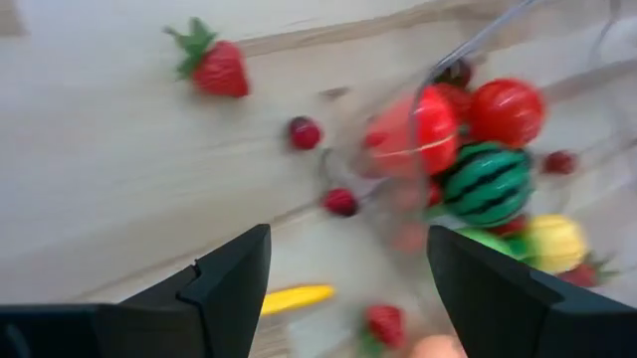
**Question:** If the robot turned its wrist camera as little as possible so that the striped watermelon ended up dead centre, would it turn left or right?
Options: left | right
**Answer:** right

**Question:** Which of the image's two halves, left or right, should you print if you want the striped watermelon in the print?
Options: left | right
**Answer:** right

**Question:** Should a hand pushing the strawberry seen at [213, 66] toward the gripper rest on its left side, camera's view?
Options: no | yes
**Answer:** yes

